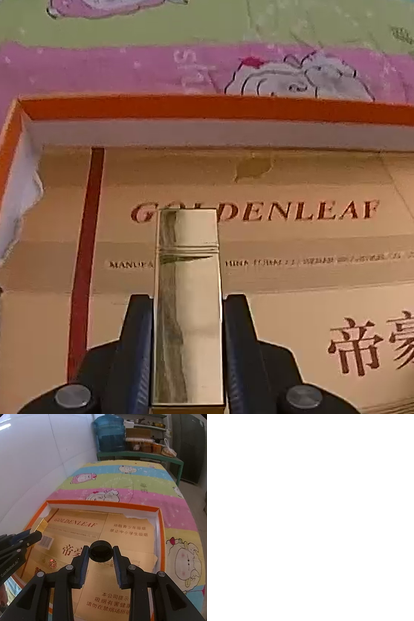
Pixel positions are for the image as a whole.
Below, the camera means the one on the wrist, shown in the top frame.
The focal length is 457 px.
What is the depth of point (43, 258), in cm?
17.4
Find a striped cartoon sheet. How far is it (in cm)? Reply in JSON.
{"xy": [233, 22], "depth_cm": 33.1}
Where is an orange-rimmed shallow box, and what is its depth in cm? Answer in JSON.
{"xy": [270, 110], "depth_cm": 21.3}
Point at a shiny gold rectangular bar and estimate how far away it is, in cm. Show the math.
Position in the image: (186, 311)
Edge pixels: (155, 312), (221, 312)
Size in pixels = 221 − 155 = 66 px
True size ≈ 1.7 cm
Depth = focal length × true size ÷ size in pixels = 457 × 1.7 ÷ 66 = 11.8 cm
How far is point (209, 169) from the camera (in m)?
0.215
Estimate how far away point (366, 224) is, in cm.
19.8
